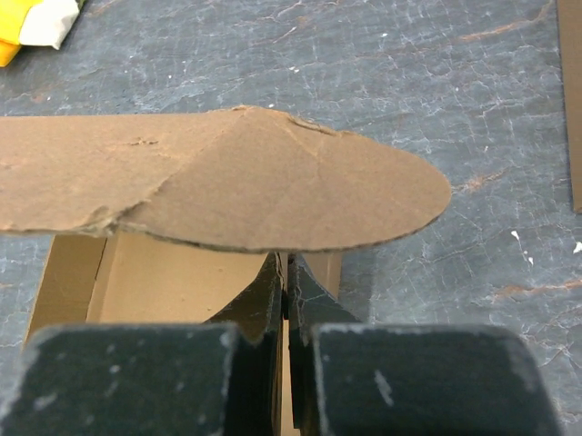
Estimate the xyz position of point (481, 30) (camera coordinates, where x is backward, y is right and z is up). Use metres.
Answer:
(-0.374, 0.203, 0.201)

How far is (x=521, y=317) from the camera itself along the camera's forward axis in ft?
0.935

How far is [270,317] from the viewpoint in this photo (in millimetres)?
81

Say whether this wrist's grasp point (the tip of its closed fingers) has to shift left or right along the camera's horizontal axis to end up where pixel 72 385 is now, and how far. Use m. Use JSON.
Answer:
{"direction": "left", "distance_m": 0.017}

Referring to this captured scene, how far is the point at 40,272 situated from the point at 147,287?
14.7 cm

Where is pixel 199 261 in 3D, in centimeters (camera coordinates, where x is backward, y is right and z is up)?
(-35.8, -9.2, -4.2)

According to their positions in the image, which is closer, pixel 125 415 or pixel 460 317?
pixel 125 415

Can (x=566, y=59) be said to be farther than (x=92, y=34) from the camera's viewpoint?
No

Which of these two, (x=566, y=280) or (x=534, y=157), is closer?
(x=566, y=280)

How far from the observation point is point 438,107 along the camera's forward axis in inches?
14.08

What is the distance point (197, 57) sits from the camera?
45.3 cm

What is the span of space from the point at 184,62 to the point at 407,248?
361mm

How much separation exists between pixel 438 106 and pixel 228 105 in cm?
23.2

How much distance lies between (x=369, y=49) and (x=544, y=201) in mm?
238

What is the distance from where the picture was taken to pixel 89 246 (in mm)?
359

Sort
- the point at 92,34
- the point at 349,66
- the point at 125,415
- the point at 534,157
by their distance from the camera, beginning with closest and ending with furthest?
the point at 125,415 < the point at 534,157 < the point at 349,66 < the point at 92,34

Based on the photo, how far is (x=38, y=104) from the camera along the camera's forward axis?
496 millimetres

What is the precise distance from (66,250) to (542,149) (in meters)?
0.460

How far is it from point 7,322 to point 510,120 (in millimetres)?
572

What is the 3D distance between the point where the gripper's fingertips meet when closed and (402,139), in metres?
0.255

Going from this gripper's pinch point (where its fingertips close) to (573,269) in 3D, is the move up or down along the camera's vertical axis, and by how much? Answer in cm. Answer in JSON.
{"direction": "down", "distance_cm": 2.4}

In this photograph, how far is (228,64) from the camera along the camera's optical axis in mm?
437

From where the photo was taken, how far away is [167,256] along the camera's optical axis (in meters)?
0.368

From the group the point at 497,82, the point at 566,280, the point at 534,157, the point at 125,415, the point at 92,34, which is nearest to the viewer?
the point at 125,415

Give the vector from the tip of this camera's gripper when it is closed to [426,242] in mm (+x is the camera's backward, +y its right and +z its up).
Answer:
(-170, 124, -5)

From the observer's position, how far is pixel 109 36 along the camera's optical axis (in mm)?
505

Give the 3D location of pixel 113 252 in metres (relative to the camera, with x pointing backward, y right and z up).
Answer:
(-0.377, -0.190, -0.036)
